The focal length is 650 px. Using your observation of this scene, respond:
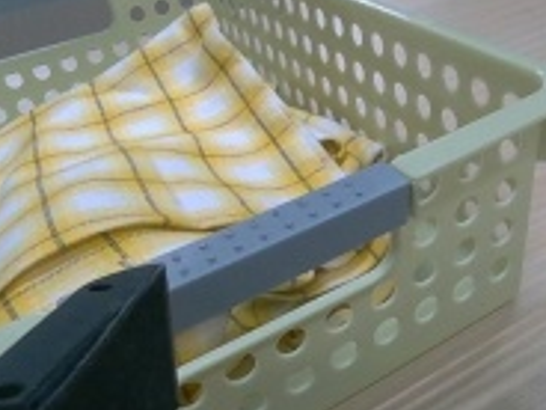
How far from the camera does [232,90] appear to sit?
0.296 meters

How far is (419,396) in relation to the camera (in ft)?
0.631

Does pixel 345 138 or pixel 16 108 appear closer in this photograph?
pixel 345 138

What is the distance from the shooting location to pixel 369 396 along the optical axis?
7.74 inches

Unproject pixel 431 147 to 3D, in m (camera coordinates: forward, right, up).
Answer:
(0.154, 0.039, 0.014)

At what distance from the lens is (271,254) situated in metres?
0.136

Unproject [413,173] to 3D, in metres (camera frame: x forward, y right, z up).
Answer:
(0.147, 0.033, 0.007)

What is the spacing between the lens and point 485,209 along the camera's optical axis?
0.182 meters

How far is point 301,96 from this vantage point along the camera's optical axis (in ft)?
1.086

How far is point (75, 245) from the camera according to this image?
0.600 feet

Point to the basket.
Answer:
(458, 129)

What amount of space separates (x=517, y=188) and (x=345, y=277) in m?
0.067

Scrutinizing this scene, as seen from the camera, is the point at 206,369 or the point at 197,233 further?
the point at 197,233

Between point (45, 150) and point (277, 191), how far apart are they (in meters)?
0.097

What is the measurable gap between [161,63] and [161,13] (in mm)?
87

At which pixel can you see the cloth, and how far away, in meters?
[114, 161], 0.234 meters

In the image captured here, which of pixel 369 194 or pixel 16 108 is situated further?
pixel 16 108

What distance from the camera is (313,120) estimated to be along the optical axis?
291 mm

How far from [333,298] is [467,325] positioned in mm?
67
